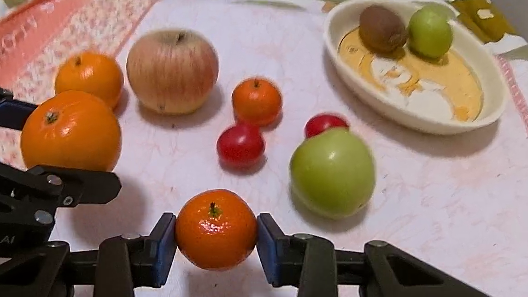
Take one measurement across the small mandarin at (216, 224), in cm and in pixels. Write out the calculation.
True size ≈ 3.2 cm
Endpoints: (216, 189), (216, 270)
Size in the image = 270 - 189 = 81 px
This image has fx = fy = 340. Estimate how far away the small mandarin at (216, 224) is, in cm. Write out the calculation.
Distance = focal length · true size / size in the image = 340 · 3.2 / 81 = 13.4 cm
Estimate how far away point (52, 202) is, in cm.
12.4
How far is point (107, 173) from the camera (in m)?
0.166
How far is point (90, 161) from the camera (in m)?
0.162
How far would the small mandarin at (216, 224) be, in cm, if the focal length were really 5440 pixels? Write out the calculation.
Distance = focal length · true size / size in the image = 5440 · 3.2 / 81 = 214.9 cm
